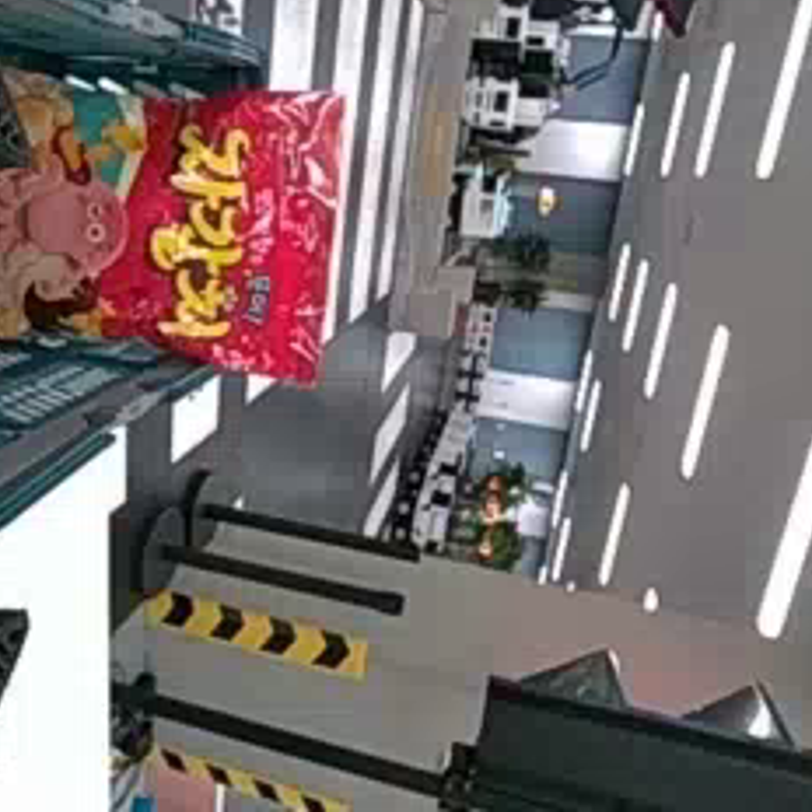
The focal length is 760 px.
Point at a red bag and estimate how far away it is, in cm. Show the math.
Location: (155, 239)
Edges: (135, 332), (160, 103)
Size in the image = sqrt((160 - 135)**2 + (332 - 103)**2) = 230 px
Real size ~ 13.7 cm
Depth = focal length * real size / size in the image = 760 * 13.7 / 230 = 45.3 cm
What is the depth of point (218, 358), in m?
0.465
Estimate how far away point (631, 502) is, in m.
8.051
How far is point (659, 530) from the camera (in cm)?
676.0
